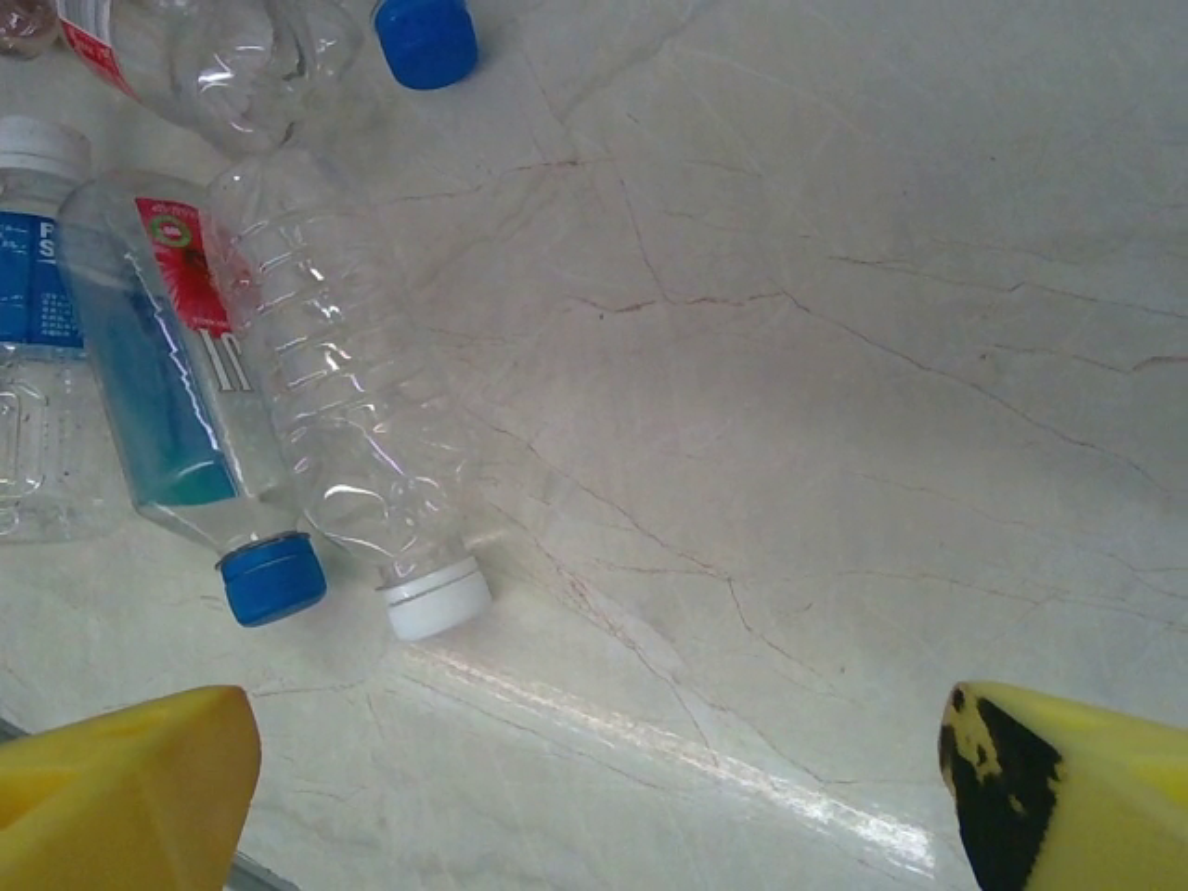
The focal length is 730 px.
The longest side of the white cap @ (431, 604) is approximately 31 millimeters.
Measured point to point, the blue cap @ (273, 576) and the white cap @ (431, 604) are 56 millimeters apart.
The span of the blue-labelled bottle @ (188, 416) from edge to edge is 50 millimeters.
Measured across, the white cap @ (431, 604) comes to 17 millimeters.
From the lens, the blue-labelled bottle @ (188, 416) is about 232 millimeters away.
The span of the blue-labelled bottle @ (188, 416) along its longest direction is 158 millimeters.
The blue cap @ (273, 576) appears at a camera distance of 234 millimeters.
